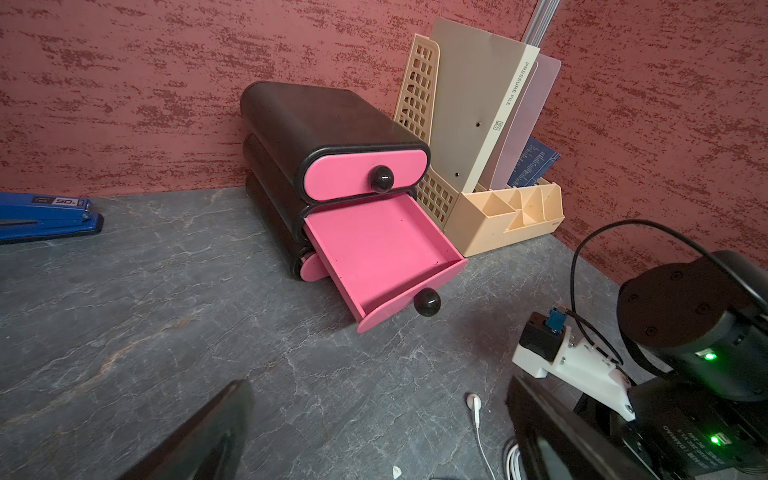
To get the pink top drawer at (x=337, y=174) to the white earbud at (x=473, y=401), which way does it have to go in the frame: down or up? down
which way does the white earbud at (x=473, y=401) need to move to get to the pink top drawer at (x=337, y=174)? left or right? left
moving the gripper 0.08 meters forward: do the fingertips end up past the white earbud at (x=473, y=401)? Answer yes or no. no
